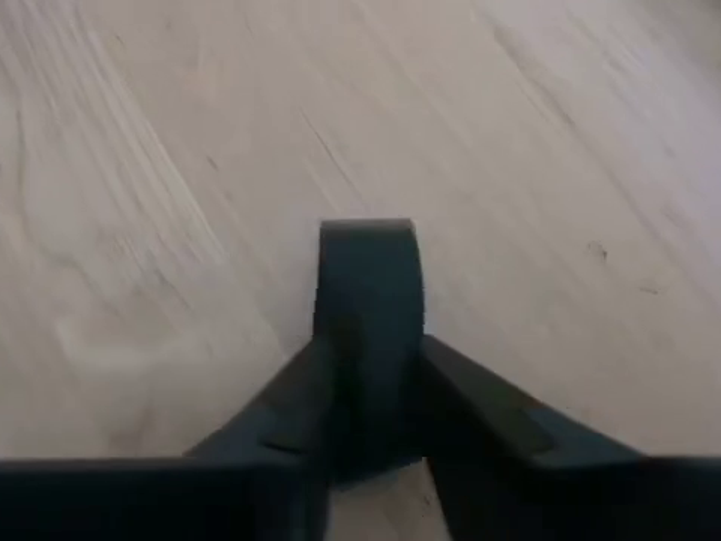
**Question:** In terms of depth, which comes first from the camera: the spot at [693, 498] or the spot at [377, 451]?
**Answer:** the spot at [693, 498]

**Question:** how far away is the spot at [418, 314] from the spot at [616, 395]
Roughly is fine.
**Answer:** 6cm or so.

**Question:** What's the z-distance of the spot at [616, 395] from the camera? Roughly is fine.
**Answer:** I'd estimate 12cm.

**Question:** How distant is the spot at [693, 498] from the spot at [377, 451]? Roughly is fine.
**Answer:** Approximately 7cm.

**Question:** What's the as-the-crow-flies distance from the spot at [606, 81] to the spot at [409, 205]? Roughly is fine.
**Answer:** Roughly 7cm.

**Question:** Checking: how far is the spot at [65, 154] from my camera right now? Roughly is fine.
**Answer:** Looks like 13cm.

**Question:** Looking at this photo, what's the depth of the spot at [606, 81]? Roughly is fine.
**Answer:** It's about 14cm away.

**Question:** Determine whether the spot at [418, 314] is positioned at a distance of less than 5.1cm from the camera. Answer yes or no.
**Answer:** No

